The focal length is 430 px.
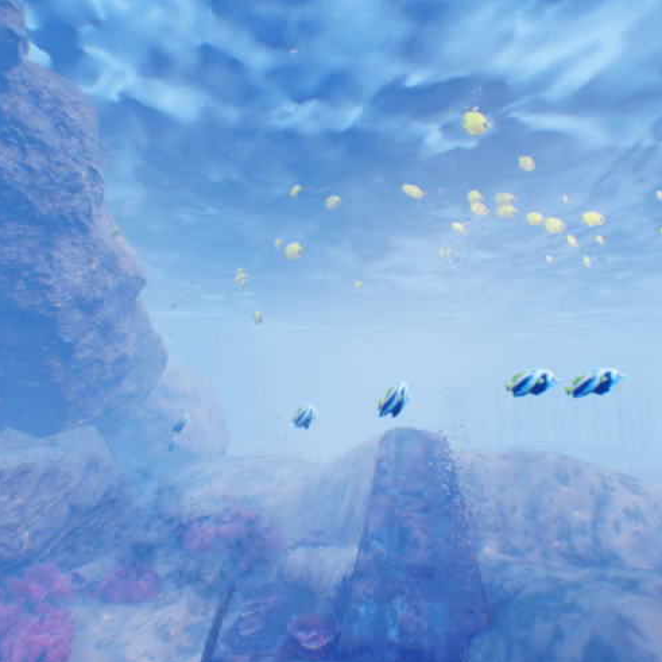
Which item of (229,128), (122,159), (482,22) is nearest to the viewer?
(482,22)

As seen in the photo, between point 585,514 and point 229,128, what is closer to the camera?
point 585,514

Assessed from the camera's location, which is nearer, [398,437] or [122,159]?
[398,437]

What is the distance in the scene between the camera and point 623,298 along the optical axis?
104 feet

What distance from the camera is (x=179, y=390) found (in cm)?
2453

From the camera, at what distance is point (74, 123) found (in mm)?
11208

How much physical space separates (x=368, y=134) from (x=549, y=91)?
201 inches

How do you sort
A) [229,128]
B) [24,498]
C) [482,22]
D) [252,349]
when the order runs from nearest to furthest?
[482,22] < [24,498] < [229,128] < [252,349]

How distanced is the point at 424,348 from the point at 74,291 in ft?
196

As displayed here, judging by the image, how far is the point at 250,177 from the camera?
1622cm

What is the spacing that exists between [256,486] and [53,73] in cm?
1382

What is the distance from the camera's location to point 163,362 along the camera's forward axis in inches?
777

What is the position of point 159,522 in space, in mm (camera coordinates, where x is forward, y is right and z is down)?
(15035, -5645, 6369)

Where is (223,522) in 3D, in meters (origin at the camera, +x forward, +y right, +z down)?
(14.07, -3.34, 6.03)

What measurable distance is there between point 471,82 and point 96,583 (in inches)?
631

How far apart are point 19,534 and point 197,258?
60.3 ft

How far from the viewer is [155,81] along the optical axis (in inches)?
453

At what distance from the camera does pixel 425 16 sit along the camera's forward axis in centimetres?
891

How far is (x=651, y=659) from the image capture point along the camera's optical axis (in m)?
5.24

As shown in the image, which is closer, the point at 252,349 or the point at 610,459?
the point at 610,459

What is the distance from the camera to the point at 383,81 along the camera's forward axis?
10.9 metres

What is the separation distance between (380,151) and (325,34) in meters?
4.83

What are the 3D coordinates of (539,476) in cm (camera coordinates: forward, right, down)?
(1104, 552, 382)
